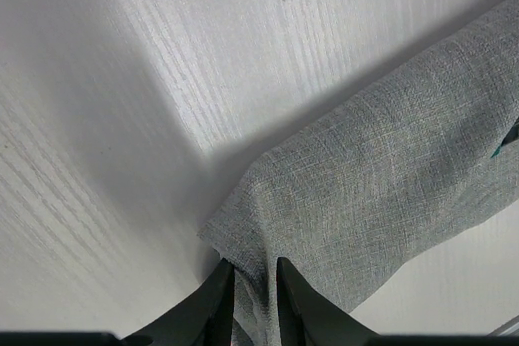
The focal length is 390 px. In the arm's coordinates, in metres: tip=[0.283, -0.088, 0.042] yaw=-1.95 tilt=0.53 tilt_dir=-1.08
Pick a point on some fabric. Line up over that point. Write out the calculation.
Fabric: pixel (394, 173)
Where the gripper would land: (252, 267)
Error right in the picture ~ 0.066 m
Error up in the picture ~ 0.027 m
Picture right, in the arm's axes = (cos(yaw), sin(yaw)) = (cos(-1.95), sin(-1.95)) = (-0.370, -0.929)
Picture up, in the arm's axes = (-sin(yaw), cos(yaw)) = (0.929, -0.370)
Move = error right * picture right + error up * picture up = 0.066 * (-0.370, -0.929) + 0.027 * (0.929, -0.370) = (0.001, -0.071) m
Goal = tip + move = (0.283, -0.088) + (0.001, -0.071) = (0.284, -0.159) m
Distance to move = sqrt(0.001**2 + (-0.071)**2) = 0.071 m
Lined up to begin with (within 0.02 m)? 0.071 >= 0.02, so no
